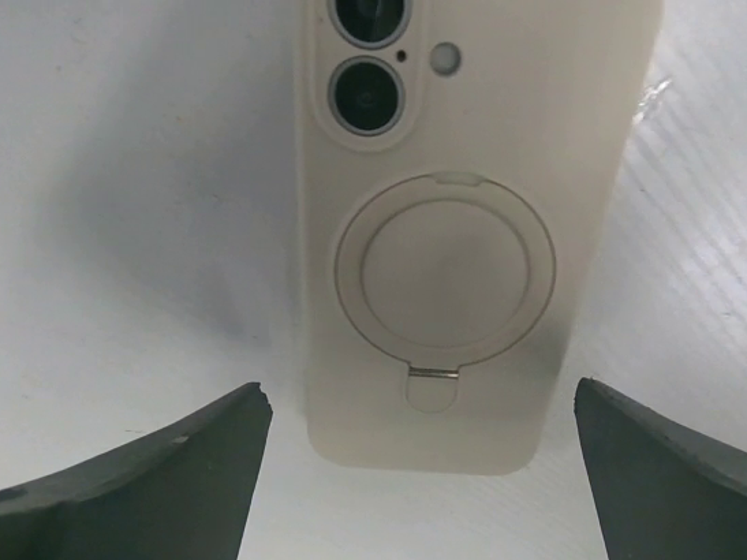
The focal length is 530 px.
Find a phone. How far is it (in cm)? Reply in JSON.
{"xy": [466, 118], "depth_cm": 11.7}
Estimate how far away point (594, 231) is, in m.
0.131
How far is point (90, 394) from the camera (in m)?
0.172
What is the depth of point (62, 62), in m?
0.118
